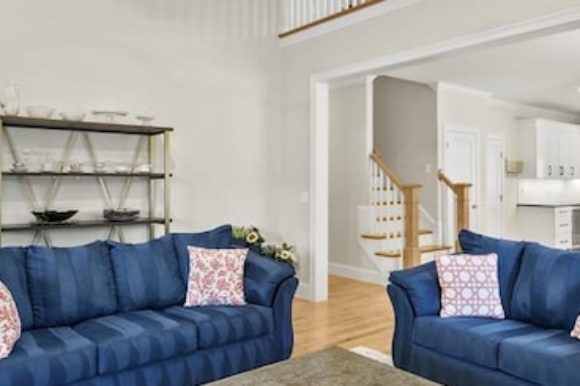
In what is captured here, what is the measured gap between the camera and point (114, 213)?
14.9 feet

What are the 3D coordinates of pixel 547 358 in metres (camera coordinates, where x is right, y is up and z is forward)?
(1.27, -0.81, 2.46)

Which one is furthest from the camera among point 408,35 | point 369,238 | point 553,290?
point 369,238

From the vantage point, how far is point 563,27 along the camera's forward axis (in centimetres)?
331

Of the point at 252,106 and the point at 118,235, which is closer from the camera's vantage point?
the point at 118,235

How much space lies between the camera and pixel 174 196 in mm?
5116

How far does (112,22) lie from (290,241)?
2.97 metres

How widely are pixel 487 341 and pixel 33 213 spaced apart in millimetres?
3654

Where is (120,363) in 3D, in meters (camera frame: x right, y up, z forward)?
(-0.91, -0.91, 2.71)

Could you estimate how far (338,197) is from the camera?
6.98 meters

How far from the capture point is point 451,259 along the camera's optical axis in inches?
128

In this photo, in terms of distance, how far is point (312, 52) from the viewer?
5.47 m

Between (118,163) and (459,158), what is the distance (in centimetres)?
516

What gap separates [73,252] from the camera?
10.7 feet

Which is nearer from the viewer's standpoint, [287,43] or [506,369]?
[506,369]

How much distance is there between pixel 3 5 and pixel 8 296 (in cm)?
270

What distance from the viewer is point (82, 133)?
178 inches

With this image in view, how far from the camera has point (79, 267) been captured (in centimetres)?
320

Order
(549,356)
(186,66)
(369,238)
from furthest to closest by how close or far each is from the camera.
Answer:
(369,238) → (186,66) → (549,356)

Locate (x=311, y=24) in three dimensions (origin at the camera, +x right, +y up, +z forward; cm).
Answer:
(24, 187, 538)

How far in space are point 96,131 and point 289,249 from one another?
87.7 inches

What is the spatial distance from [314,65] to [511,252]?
3.06 meters
